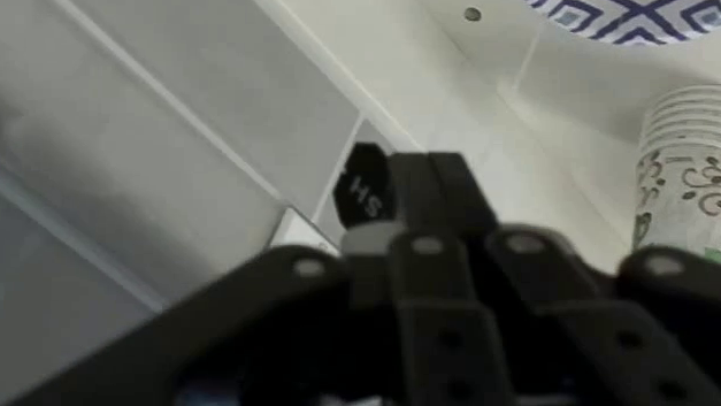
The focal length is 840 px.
So how far away from us is the spot at [208, 173] in this picture? In centimeters, please. Roughly is fine. Format: JSON

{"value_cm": 50}

Could you estimate how far the patterned bowl at [633, 20] is from the camera? In centimeters, please. Roughly is fine. Format: JSON

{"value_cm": 55}

I wonder if the spot at [621, 116] is further away from the camera than the spot at [280, 206]. Format: JSON

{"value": true}

Which is nearer in depth, the spot at [216, 171] or the spot at [419, 62]? Format: JSON

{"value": "spot at [216, 171]"}

Now find how far the patterned bowl at [633, 20] is from the spot at [208, 173]. In centimeters, please. Roughly is fine. Format: JSON

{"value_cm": 28}

I need to know if the spot at [401, 139] is closer than 20 cm to the camera. Format: JSON

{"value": false}

the depth at the spot at [383, 60]? In centimeters, please. Roughly is fine. Format: JSON

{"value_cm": 60}

I need the actual distance from the spot at [280, 206] to the spot at [621, 116], not the on-screen one. In centimeters, please. Roughly is fine. Format: JSON

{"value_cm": 29}

